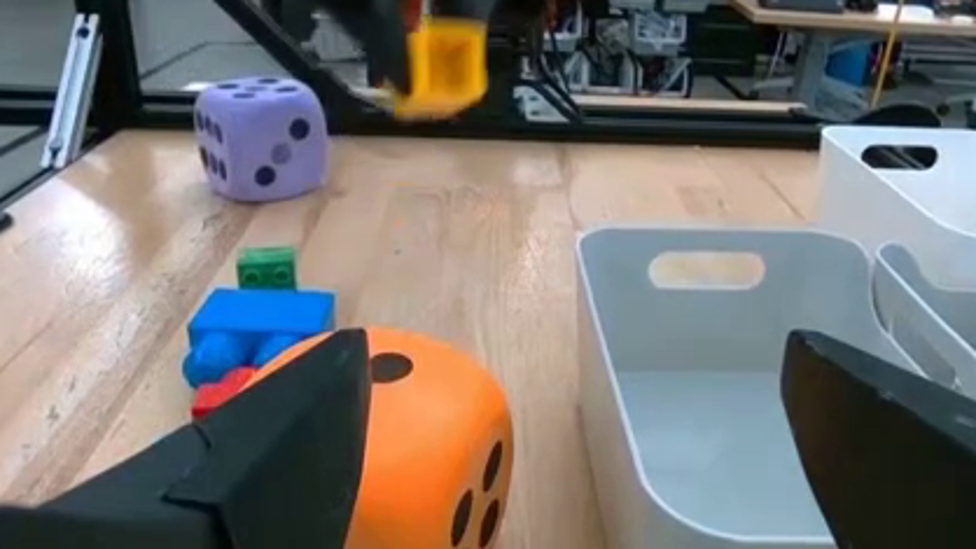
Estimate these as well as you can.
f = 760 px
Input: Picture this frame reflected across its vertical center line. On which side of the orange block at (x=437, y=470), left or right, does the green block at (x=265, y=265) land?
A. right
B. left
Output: A
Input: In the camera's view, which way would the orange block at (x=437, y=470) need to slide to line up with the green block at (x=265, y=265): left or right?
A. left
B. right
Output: A
